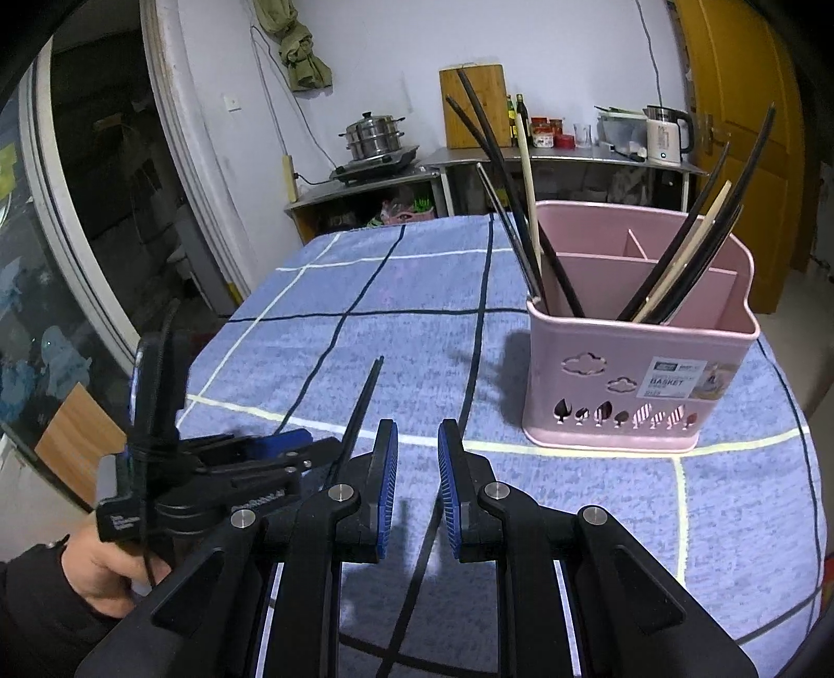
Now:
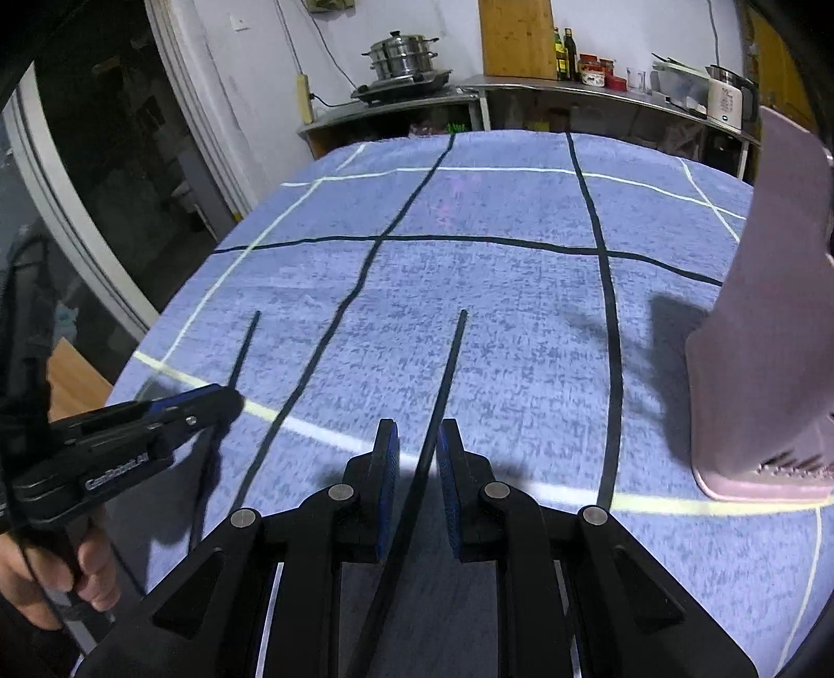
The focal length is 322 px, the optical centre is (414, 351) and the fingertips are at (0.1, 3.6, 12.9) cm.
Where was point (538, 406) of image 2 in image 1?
[423, 400]
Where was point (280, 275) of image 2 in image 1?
[281, 339]
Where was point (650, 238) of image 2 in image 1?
[523, 293]
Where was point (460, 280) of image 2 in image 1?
[390, 338]
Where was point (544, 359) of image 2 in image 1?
[430, 377]
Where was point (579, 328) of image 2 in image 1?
[454, 358]
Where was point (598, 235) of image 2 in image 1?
[482, 299]
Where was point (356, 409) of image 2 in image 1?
[328, 410]
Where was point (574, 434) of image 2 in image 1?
[441, 412]
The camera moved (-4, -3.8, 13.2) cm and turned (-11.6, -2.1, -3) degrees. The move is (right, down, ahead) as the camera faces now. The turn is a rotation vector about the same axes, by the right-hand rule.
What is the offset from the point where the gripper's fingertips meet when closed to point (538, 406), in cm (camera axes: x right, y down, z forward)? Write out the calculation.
Same point in image 1: (423, 400)
Lens distortion: too large to triangulate
Depth by eye ≈ 13.6 cm
Right of the camera ≈ 5.6 cm
Down from the camera ≈ 2.5 cm
From the fingertips = (right, down, depth) - fingertips = (5.6, 2.5, 13.6) - (0.1, 3.6, 12.9) = (5.5, -1.1, 0.7) cm
Between the fingers? no
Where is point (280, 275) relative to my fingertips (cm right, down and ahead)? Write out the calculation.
Same point in image 1: (281, 339)
Lens distortion: small
Without the rotation = (281, 339) rotated by (11.6, 2.1, 3) degrees = (293, 266)
Shift in x = 293 - 280 = 13 px
Pixels from centre = 293 - 414 = -121 px
Depth = (focal length · move right - pixels from centre · move ahead) / shift = (322 · (-4) - (-121) · 13.2) / 13 = (-1288 - (-1597.2)) / 13 = 309.2 / 13 = 23.8 cm
Right of the camera ≈ -10.8 cm
Down from the camera ≈ -6.1 cm
From the fingertips = (right, down, depth) - fingertips = (-10.8, -6.1, 23.8) - (0.1, 3.6, 12.9) = (-10.9, -9.7, 10.9) cm
Between the fingers? no
